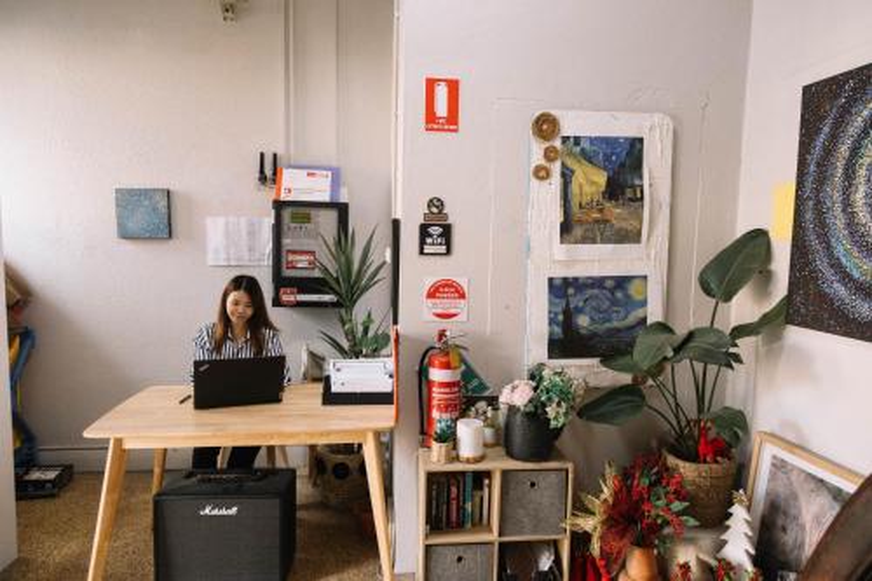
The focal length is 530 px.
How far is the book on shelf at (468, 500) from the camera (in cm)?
203.3
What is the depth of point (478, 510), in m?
2.047
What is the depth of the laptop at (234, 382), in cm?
221.7
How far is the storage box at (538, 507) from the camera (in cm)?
197.0
